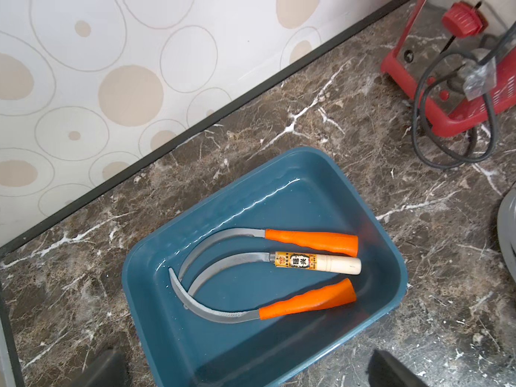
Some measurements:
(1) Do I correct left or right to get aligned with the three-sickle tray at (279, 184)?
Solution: right
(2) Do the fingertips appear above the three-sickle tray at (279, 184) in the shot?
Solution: nope
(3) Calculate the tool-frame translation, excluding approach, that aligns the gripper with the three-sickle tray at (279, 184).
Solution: 5.5 centimetres to the right, 5.2 centimetres down
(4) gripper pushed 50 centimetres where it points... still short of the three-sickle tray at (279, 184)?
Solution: nope
